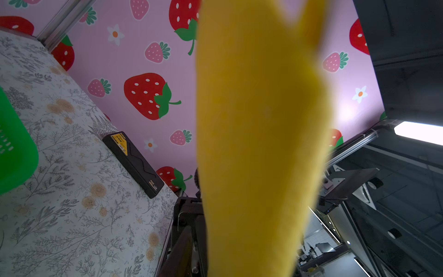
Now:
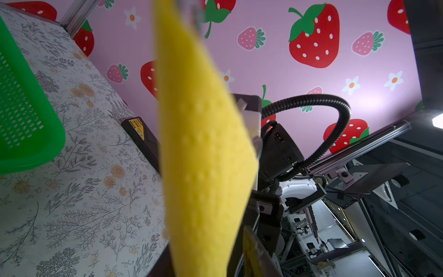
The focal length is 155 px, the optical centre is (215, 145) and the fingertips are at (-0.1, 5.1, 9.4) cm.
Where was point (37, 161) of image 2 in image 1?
[6, 185]
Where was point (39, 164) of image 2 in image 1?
[9, 188]
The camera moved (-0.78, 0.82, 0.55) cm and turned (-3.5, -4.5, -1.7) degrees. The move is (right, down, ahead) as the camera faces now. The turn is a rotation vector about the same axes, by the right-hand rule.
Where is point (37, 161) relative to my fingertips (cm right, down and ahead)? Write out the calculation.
In image 1: (6, 185)
Lens distortion: small
Corrected for the turn = (6, 185) rotated by (3.5, 4.5, 1.7) degrees = (38, 166)
Disparity in y = 166 − 161 = 5 px, too small to triangulate
Depth by eye ≈ 20.9 cm
Right of the camera ≈ -24.0 cm
Down from the camera ≈ 1.9 cm
Offset = (right, down, depth) − fingertips = (-24.0, 1.9, 20.9) − (-0.1, 5.1, 9.4) = (-23.9, -3.2, 11.5) cm
Between the fingers? no
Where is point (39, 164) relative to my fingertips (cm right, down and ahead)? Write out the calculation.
In image 1: (9, 188)
Lens distortion: small
Corrected for the turn = (9, 188) rotated by (3.5, 4.5, 1.7) degrees = (41, 169)
Disparity in y = 169 − 164 = 5 px, too small to triangulate
Depth by eye ≈ 21.1 cm
Right of the camera ≈ -24.0 cm
Down from the camera ≈ 2.3 cm
Offset = (right, down, depth) − fingertips = (-24.0, 2.3, 21.1) − (-0.1, 5.1, 9.4) = (-23.9, -2.8, 11.7) cm
Between the fingers? no
